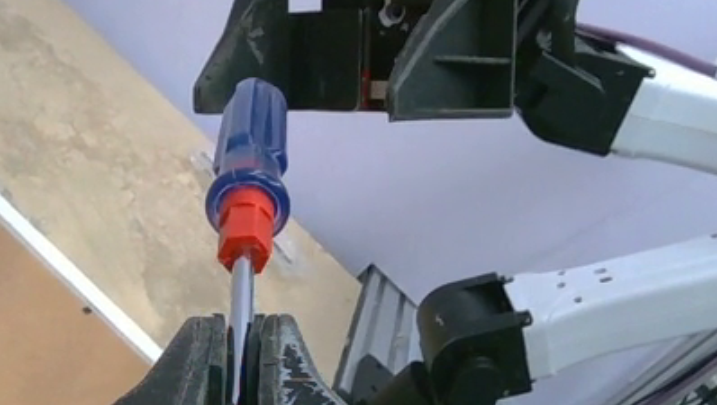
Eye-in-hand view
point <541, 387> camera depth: 35.7in.
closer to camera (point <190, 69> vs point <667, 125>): Point <667, 125>.
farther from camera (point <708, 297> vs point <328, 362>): Point <328, 362>.
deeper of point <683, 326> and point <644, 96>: Point <683, 326>.
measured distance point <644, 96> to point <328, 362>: 13.1in.
